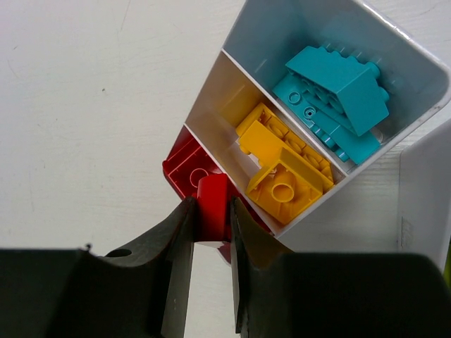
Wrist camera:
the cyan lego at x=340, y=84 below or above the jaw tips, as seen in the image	above
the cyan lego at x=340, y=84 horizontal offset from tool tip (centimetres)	right: 6
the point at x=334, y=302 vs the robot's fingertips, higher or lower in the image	lower
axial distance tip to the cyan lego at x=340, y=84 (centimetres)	3
